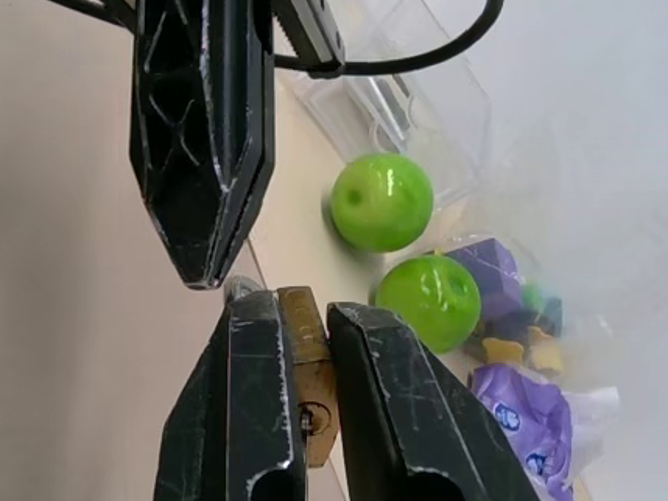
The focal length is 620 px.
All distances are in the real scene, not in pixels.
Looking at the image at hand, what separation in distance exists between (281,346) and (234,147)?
6.2cm

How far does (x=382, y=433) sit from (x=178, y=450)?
0.022m

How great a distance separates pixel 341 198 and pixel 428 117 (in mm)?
116

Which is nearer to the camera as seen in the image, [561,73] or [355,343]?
[355,343]

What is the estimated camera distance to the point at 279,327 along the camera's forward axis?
8.1cm

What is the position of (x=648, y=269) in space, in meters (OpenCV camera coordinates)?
(0.305, 0.020, 0.635)

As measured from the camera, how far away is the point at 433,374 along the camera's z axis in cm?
7.5

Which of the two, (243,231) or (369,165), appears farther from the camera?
(369,165)

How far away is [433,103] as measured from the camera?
641 mm

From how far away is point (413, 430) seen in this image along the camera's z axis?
0.066 m

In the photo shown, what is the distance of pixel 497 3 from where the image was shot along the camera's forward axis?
219 mm

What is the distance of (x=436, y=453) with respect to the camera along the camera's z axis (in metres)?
0.064

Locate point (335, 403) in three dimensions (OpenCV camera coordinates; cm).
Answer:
(0.0, 2.3, 9.0)

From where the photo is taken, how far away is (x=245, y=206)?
0.131m

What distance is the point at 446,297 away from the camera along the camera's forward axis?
0.448 metres

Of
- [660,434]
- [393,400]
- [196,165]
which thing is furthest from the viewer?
[660,434]

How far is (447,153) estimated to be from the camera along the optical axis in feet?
1.734

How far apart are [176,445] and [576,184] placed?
66.1 cm

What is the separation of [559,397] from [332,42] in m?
0.427

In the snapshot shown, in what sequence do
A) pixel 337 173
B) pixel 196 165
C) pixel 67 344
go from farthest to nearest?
pixel 337 173
pixel 67 344
pixel 196 165

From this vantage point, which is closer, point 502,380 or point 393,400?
point 393,400

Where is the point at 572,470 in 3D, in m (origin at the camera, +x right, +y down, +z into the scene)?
(0.181, 0.169, 0.481)

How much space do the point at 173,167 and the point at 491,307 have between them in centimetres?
41.8
